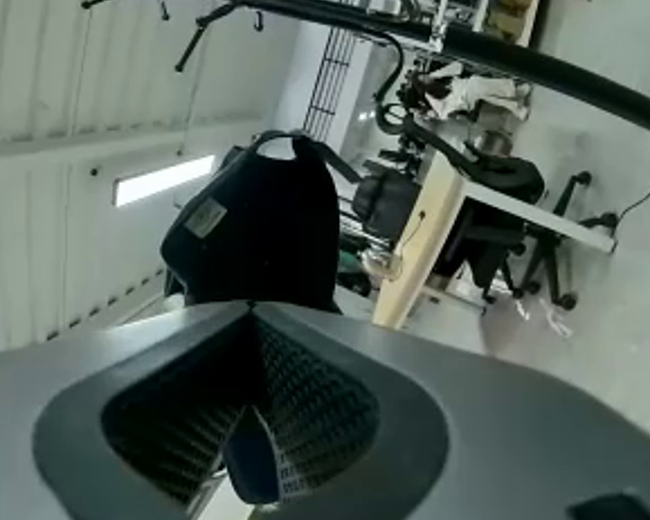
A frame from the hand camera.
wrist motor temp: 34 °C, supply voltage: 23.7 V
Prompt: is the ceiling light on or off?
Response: It's on, showing as a bright white strip.

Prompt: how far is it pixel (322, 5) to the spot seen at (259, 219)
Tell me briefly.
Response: I'd say 0.42 metres.

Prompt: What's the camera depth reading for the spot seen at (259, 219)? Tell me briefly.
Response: Maybe 0.28 metres.

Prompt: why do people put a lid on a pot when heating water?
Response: The lid traps heat and steam, so the water boils faster and uses less energy.

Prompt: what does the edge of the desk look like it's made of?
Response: light-coloured wood or laminate

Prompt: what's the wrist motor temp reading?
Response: The wrist motor temp is 34 °C.

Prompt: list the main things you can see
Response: A grey gripper body with ribbed dark parts, a black fabric-like item with a pale label, a desk, a wheeled office chair, a black pole with hooks, a ceiling light and background clutter.

